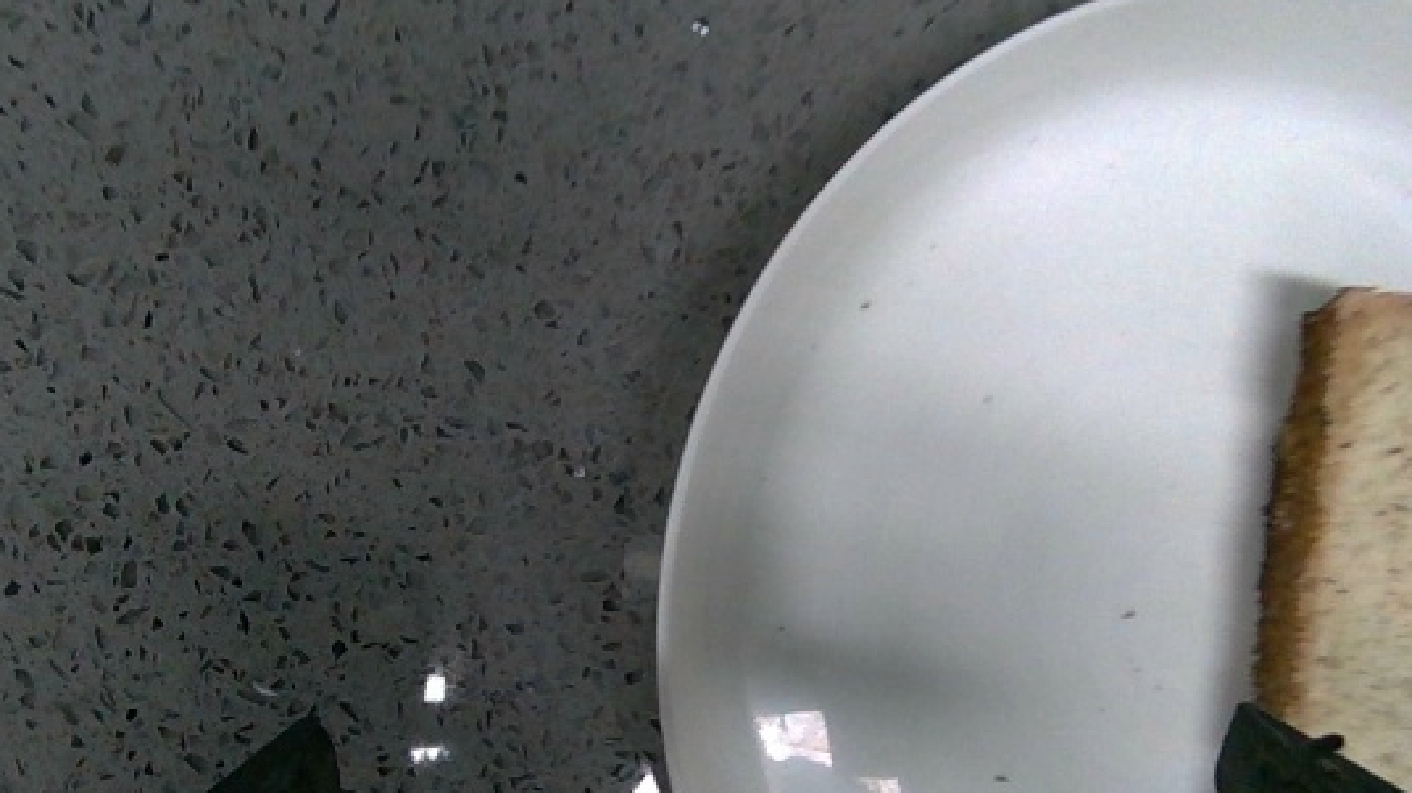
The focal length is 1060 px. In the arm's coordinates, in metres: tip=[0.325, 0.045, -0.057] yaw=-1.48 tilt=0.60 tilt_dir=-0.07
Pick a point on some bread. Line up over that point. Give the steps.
Bread: at (1405, 623)
Spot straight below the gripper: (703, 711)
Gap right in the image ≈ 0.105 m
Gap up in the image ≈ 0.014 m
Image right, in the arm's axes = (cos(yaw), sin(yaw)) = (cos(-1.48), sin(-1.48)) = (0.091, -0.996)
Image up, in the arm's axes = (-sin(yaw), cos(yaw)) = (0.996, 0.091)
Move = gap right × image right + gap up × image up = 0.105 × (0.091, -0.996) + 0.014 × (0.996, 0.091) = (0.023, -0.103) m
New position = tip + move = (0.325, 0.045) + (0.023, -0.103) = (0.348, -0.058) m
Distance to move = √(0.023² + (-0.103)²) = 0.106 m
Already lined up (within 0.02 m)? 0.106 ≥ 0.02, so no
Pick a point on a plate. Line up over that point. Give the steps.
Plate: at (983, 570)
Spot straight below the gripper: (703, 711)
Gap right in the image ≈ 0.045 m
Gap up in the image ≈ 0.021 m
Image right, in the arm's axes = (cos(yaw), sin(yaw)) = (cos(-1.48), sin(-1.48)) = (0.091, -0.996)
Image up, in the arm's axes = (-sin(yaw), cos(yaw)) = (0.996, 0.091)
Move = gap right × image right + gap up × image up = 0.045 × (0.091, -0.996) + 0.021 × (0.996, 0.091) = (0.025, -0.043) m
New position = tip + move = (0.325, 0.045) + (0.025, -0.043) = (0.350, 0.002) m
Distance to move = √(0.025² + (-0.043)²) = 0.050 m
Already lined up (within 0.02 m)? 0.050 ≥ 0.02, so no
